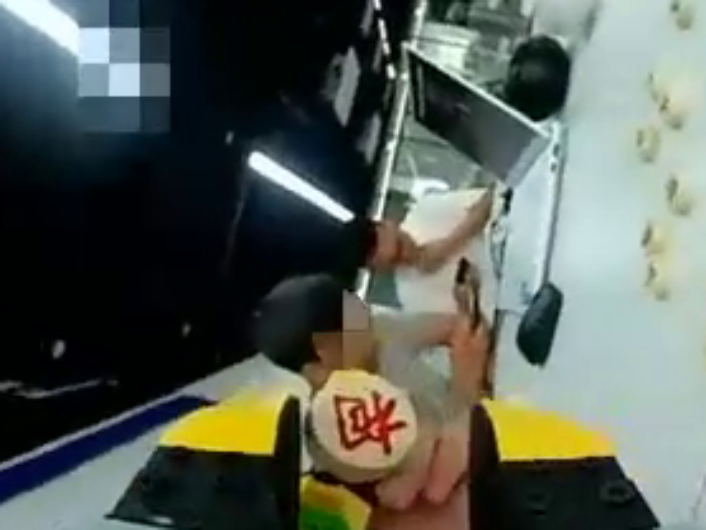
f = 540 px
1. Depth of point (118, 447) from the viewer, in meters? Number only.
2.863
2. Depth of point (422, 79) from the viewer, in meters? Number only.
0.778
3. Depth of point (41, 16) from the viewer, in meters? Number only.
1.715
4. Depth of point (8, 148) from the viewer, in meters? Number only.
2.068
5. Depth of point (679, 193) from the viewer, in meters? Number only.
0.275
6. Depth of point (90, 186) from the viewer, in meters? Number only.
2.684
